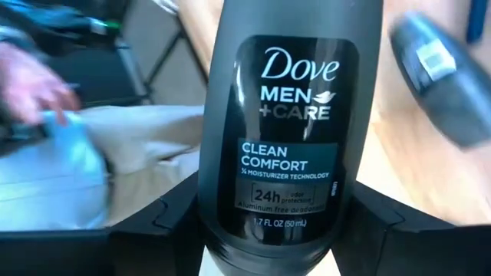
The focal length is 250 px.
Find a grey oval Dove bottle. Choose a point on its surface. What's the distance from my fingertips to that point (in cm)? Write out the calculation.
Where the fingertips would meet: pixel (268, 180), depth ≈ 10.9 cm
Grey oval Dove bottle: pixel (294, 69), depth ≈ 5.8 cm
Forward = object depth - fingertip depth = 5.8 - 10.9 = -5.1 cm
Right of the fingertips ≈ 0.1 cm
Down from the fingertips ≈ -3.4 cm
Straight-line distance = √(forward² + right² + down²) = √((-5.1)² + 0.1² + (-3.4)²) = 6.1 cm
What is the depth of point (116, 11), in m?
0.572
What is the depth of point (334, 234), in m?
0.075
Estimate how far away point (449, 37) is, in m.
0.188
